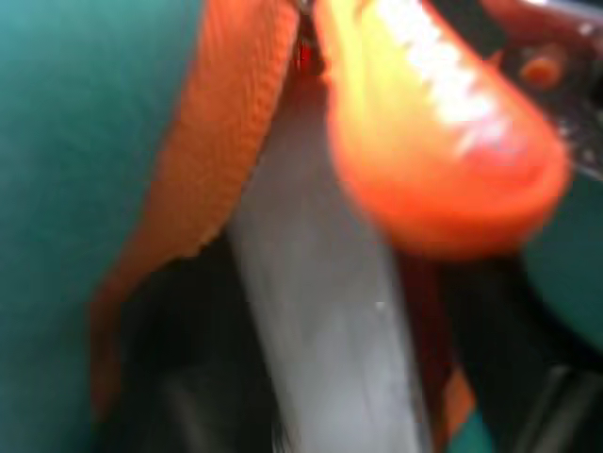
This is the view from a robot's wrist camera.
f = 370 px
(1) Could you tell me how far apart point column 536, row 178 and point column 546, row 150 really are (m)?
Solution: 0.005 meters.
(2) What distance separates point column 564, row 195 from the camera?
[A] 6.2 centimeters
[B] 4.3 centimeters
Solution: A
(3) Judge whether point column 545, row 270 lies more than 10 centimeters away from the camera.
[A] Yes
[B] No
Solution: B
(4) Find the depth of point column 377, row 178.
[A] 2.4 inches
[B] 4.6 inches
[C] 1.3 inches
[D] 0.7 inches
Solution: A
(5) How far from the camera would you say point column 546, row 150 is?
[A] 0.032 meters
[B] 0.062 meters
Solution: B
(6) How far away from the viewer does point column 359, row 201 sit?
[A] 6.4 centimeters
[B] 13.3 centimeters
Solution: A
